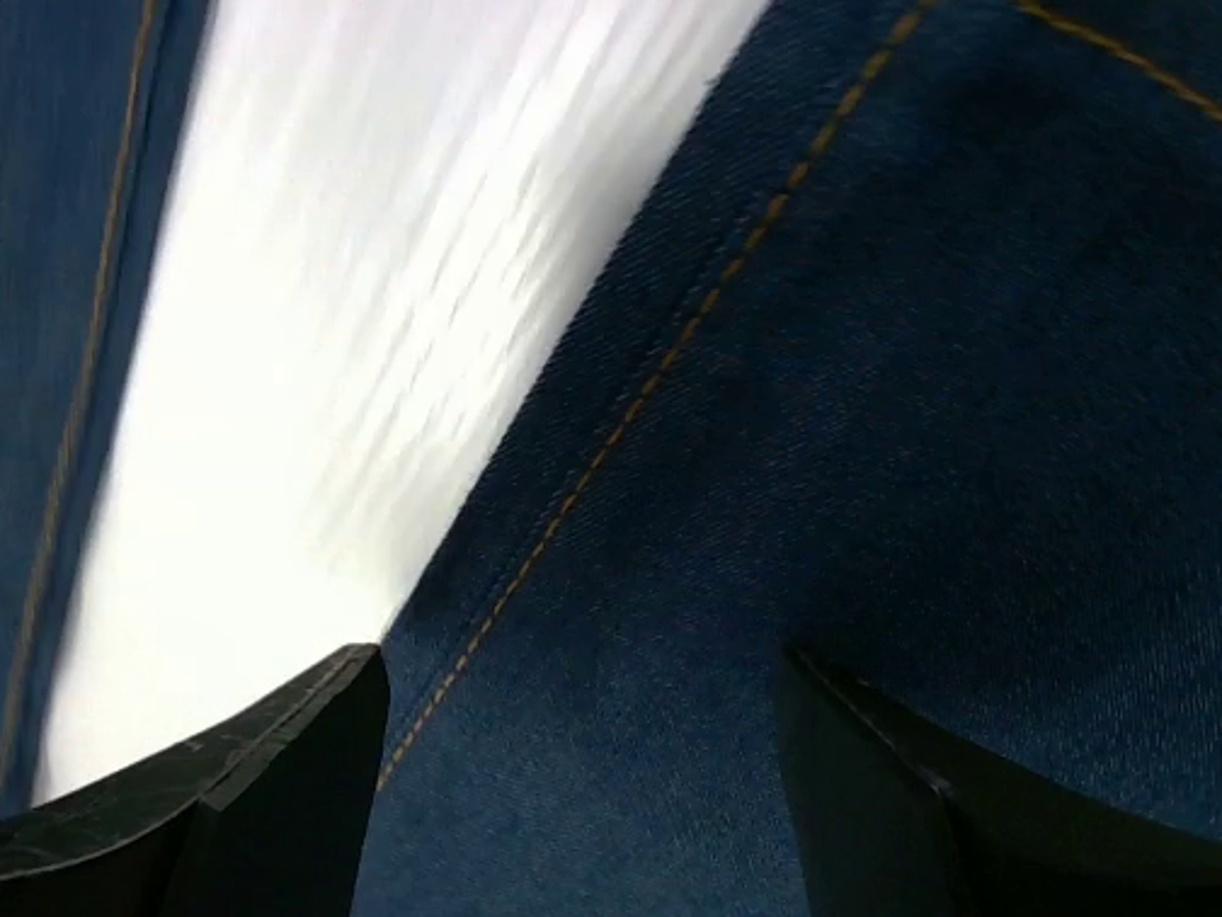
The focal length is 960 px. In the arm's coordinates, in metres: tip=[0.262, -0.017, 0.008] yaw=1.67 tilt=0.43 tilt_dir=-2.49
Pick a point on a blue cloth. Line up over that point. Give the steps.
Blue cloth: pixel (954, 386)
Where the gripper would land: (582, 653)
Gap right in the image ≈ 0.048 m
Gap up in the image ≈ 0.047 m
Image right, in the arm's axes = (cos(yaw), sin(yaw)) = (cos(1.67), sin(1.67)) = (-0.099, 0.995)
Image up, in the arm's axes = (-sin(yaw), cos(yaw)) = (-0.995, -0.099)
Move = gap right · image right + gap up · image up = 0.048 · (-0.099, 0.995) + 0.047 · (-0.995, -0.099) = (-0.052, 0.043) m
New position = tip + move = (0.262, -0.017) + (-0.052, 0.043) = (0.210, 0.026) m
Distance to move = √((-0.052)² + 0.043²) = 0.067 m
Lined up to begin with (within 0.02 m)? 0.067 ≥ 0.02, so no
